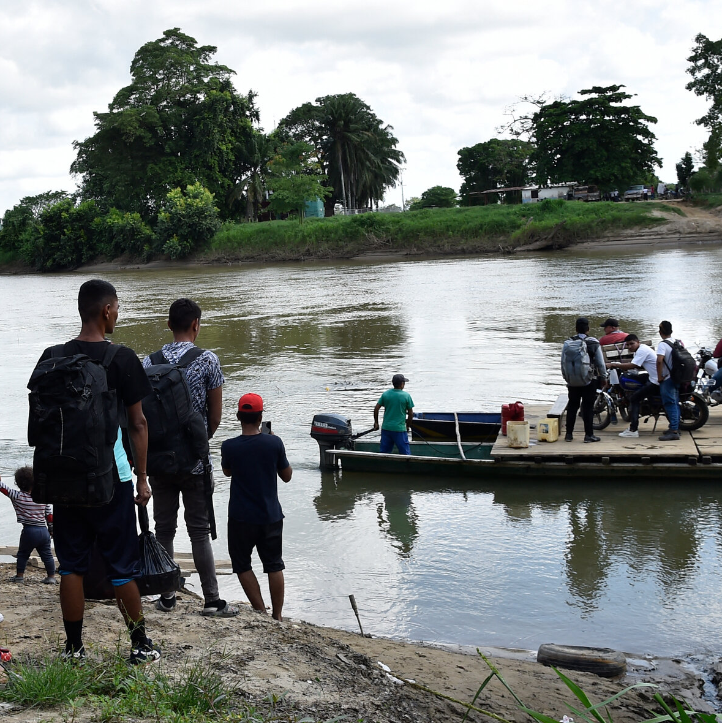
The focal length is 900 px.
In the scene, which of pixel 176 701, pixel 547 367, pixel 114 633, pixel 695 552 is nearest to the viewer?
pixel 176 701

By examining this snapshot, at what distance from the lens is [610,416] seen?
43.9 ft

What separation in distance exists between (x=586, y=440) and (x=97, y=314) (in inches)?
363

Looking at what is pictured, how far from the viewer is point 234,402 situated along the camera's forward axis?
62.0 ft

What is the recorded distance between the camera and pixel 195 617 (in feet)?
18.6

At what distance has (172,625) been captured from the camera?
543cm

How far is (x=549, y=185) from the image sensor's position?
233 feet

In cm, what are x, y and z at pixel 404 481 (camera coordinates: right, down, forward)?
(59, 164, 1247)

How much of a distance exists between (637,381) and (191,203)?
59716mm

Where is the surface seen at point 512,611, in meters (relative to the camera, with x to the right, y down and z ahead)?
(1.34, 2.21, 8.13)

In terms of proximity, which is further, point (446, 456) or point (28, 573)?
point (446, 456)

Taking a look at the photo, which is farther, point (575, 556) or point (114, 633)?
point (575, 556)

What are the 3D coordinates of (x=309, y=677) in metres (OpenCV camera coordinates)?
(-0.27, 1.63, 4.67)

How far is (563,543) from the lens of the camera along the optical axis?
9.90 m

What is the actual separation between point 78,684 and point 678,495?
891 centimetres

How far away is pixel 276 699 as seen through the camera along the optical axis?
414 cm

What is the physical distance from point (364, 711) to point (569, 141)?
223 feet

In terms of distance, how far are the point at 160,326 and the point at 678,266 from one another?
25270mm

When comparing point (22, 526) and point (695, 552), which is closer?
point (22, 526)

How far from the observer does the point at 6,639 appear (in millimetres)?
5011

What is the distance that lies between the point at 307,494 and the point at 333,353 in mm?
12852

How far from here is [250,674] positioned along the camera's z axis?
4.56 meters

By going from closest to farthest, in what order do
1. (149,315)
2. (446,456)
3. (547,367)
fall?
(446,456)
(547,367)
(149,315)
